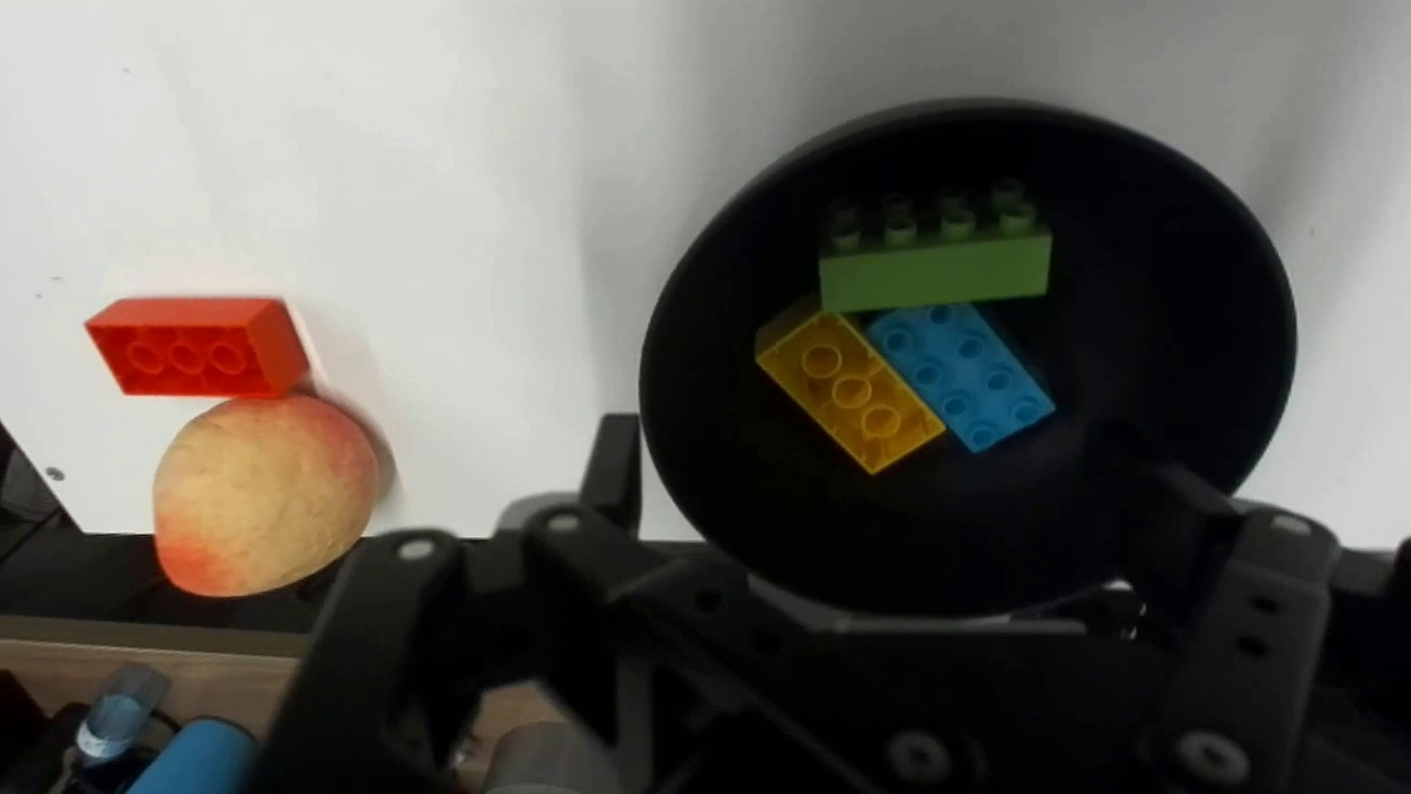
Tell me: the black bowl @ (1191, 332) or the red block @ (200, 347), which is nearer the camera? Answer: black bowl
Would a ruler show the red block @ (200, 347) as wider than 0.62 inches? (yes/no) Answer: yes
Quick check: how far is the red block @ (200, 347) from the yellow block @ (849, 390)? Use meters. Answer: 0.233
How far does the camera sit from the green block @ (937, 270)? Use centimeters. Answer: 21.7
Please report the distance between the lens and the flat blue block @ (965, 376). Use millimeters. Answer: 251
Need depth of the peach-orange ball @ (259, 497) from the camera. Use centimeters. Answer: 28.0
